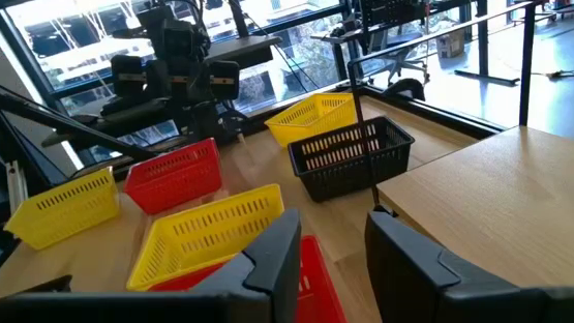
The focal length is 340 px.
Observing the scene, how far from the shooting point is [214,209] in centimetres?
40.2

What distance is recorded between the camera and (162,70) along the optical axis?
0.548 m

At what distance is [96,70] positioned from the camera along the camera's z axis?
344.8 cm

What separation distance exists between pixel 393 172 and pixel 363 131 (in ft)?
0.423

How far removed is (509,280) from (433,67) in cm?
428.6

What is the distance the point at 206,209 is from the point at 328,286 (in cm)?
19.8

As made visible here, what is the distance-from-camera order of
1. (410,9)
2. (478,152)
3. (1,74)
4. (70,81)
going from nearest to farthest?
(478,152), (410,9), (1,74), (70,81)

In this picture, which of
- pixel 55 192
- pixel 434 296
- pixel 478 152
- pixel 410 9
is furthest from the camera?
pixel 410 9

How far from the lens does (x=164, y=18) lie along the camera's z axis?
57.6 cm

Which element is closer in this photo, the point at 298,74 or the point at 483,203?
the point at 483,203

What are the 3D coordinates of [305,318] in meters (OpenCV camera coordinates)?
(0.016, 0.137, 0.291)

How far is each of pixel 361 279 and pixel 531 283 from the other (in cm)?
13.9

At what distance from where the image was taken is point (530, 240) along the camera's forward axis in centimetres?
24.5

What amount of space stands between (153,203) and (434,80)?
3.810 meters

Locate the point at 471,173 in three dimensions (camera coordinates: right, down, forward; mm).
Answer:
(192, 12, 340)

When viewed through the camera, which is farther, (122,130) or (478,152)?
(122,130)

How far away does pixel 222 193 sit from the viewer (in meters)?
0.546

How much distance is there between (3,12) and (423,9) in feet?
11.909

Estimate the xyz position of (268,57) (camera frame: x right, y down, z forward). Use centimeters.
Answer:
(-6.4, -36.6, 119.5)

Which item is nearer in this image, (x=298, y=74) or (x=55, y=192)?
(x=55, y=192)

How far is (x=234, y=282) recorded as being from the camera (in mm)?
61

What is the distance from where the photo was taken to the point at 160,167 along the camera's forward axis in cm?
58.9

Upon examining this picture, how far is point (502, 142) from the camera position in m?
0.375
